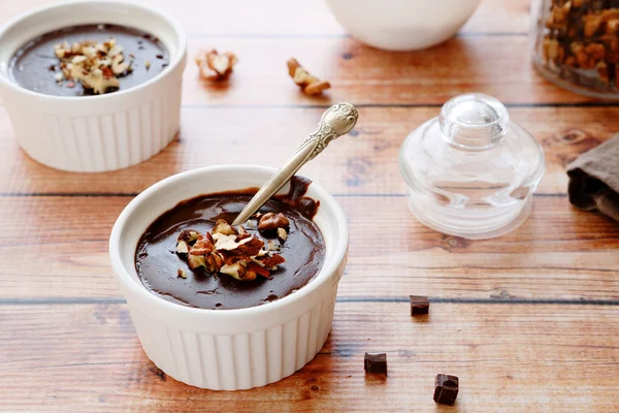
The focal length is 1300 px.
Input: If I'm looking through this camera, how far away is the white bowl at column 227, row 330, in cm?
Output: 46.0 centimetres
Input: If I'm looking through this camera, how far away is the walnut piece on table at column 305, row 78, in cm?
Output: 63.5 centimetres
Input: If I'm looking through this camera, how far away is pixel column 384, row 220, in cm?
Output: 56.4 centimetres
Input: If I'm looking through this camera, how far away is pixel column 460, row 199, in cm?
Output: 55.4 centimetres
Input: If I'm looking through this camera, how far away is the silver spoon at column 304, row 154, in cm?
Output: 50.5 centimetres
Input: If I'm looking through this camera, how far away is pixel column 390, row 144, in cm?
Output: 60.7 centimetres
